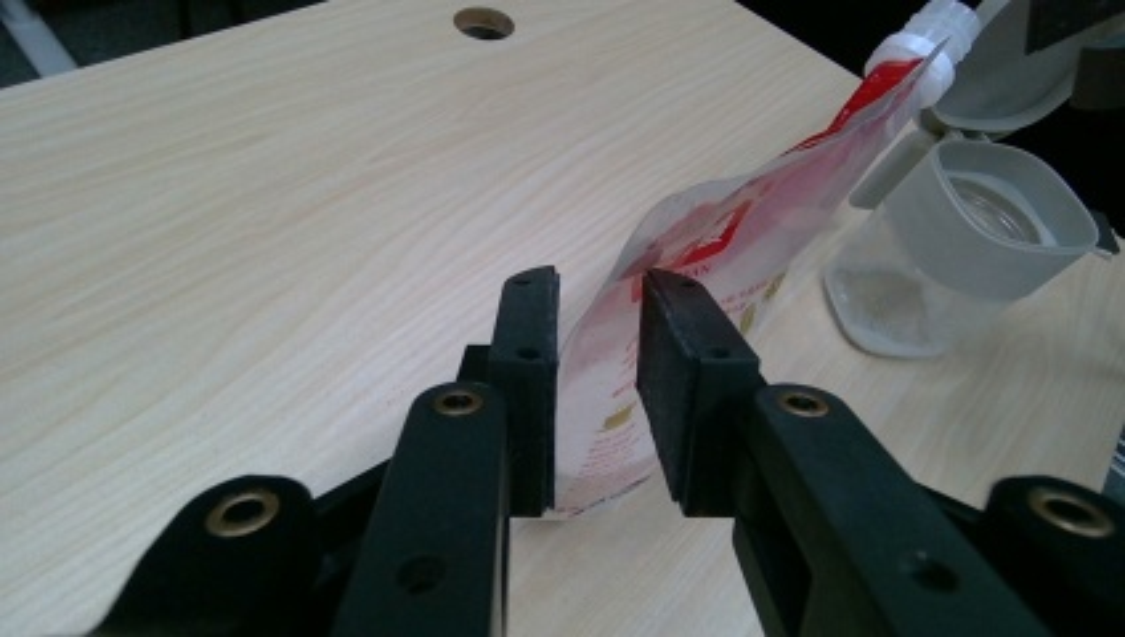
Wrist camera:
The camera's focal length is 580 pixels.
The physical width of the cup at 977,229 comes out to 0.084 m.
